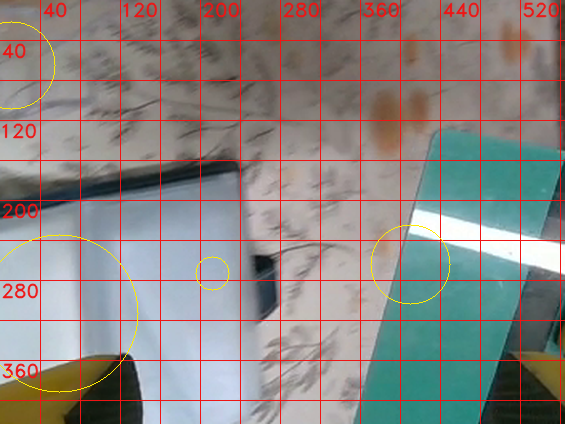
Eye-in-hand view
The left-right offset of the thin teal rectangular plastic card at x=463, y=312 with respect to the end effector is 1.5 in right.
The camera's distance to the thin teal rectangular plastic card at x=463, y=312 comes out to 6.1 in.
